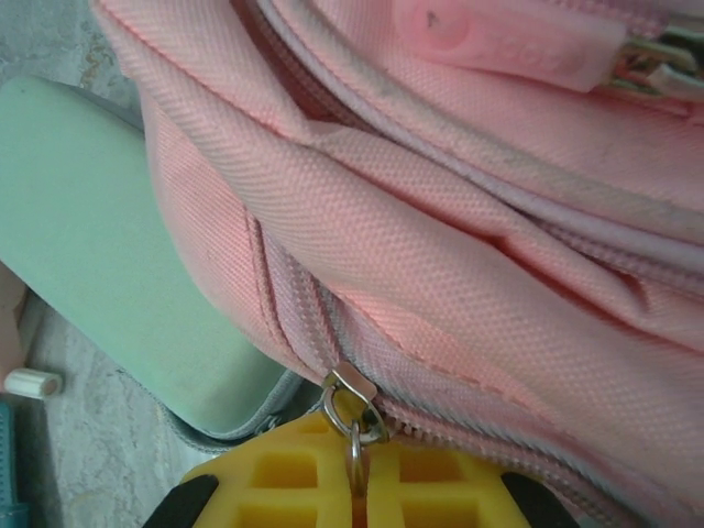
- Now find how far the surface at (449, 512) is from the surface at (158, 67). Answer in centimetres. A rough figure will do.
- 7 centimetres
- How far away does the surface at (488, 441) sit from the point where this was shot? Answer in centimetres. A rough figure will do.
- 6 centimetres
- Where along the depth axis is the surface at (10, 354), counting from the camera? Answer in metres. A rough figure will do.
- 0.19 metres
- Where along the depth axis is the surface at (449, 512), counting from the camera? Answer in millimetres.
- 56 millimetres
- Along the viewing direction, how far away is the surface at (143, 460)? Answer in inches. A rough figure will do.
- 7 inches
